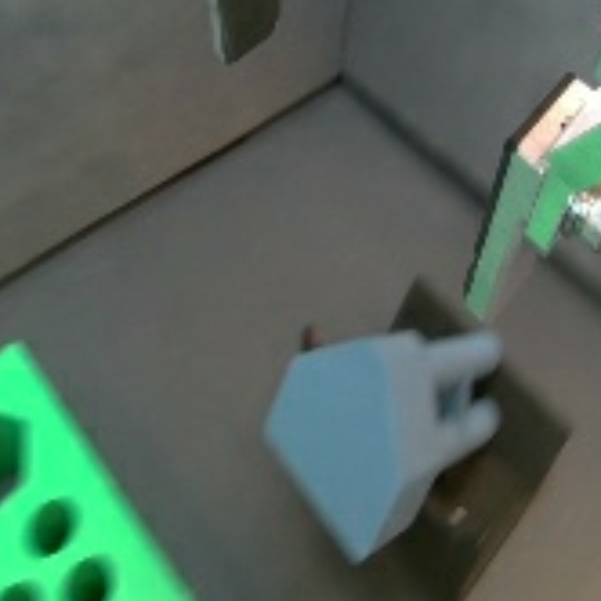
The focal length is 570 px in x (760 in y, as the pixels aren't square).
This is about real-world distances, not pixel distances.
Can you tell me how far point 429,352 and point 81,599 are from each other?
0.189 m

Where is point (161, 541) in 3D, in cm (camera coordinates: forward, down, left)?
(32.9, 10.2, 7.9)

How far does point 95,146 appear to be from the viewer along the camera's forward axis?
1.463ft

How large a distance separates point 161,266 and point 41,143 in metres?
0.113

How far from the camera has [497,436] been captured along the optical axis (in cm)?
34.6

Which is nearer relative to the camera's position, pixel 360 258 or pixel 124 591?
pixel 124 591

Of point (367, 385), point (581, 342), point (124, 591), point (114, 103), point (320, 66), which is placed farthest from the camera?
point (320, 66)

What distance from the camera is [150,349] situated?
1.301ft

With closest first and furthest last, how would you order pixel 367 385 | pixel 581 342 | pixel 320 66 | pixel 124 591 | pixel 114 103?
pixel 367 385
pixel 124 591
pixel 581 342
pixel 114 103
pixel 320 66

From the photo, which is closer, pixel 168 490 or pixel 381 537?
pixel 381 537

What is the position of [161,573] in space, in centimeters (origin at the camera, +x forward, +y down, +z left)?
(26.9, 9.5, 6.4)

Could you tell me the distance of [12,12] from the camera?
16.36 inches

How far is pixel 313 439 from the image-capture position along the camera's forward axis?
0.245m

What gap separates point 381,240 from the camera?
452 mm

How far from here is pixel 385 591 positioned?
315 mm

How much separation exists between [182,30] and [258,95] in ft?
0.258

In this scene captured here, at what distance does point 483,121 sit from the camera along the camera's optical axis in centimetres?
47.3

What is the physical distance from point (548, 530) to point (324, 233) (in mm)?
226

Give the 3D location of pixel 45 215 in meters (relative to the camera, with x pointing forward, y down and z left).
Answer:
(0.430, -0.049, 0.192)

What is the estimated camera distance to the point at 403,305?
38.5 centimetres

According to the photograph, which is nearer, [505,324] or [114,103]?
[505,324]

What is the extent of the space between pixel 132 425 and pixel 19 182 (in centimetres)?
17.0

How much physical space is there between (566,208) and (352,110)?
45.4cm
